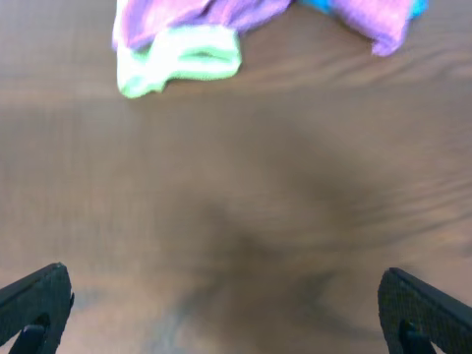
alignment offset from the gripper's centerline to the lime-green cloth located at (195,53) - left by 2.7 centimetres, up by 5.1 centimetres
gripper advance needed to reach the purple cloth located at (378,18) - 29.3 centimetres
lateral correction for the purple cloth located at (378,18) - right
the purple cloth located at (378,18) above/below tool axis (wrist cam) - up by 8.3 centimetres
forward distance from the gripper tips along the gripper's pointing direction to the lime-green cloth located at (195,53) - 25.6 centimetres
